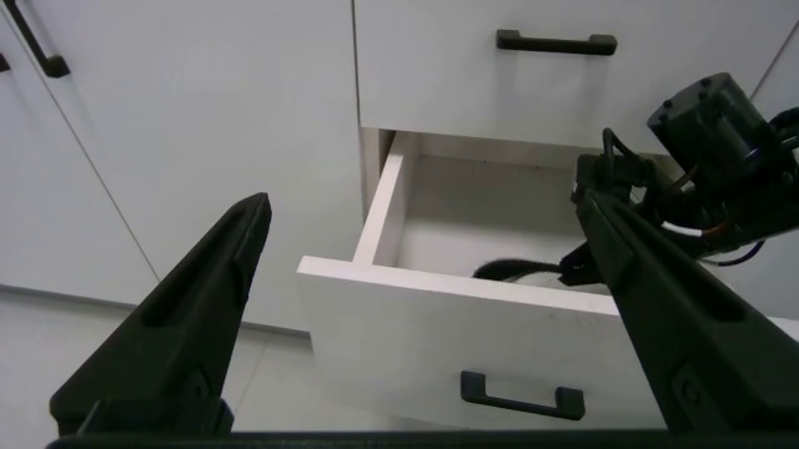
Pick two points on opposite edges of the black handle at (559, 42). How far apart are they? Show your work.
Physical span ~ 10.1 cm
Edges: (496, 39), (615, 45)
Apparent span = sqrt((615 - 496)**2 + (45 - 39)**2) = 119 px
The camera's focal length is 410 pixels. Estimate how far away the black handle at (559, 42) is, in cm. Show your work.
Depth = focal length * physical span / apparent span = 410 * 10.1 / 119 = 34.8 cm
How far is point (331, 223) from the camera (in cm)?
54.9
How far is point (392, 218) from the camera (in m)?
0.45
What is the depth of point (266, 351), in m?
0.79
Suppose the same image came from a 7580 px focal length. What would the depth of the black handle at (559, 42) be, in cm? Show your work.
Depth = focal length * physical span / apparent span = 7580 * 10.1 / 119 = 643.3 cm
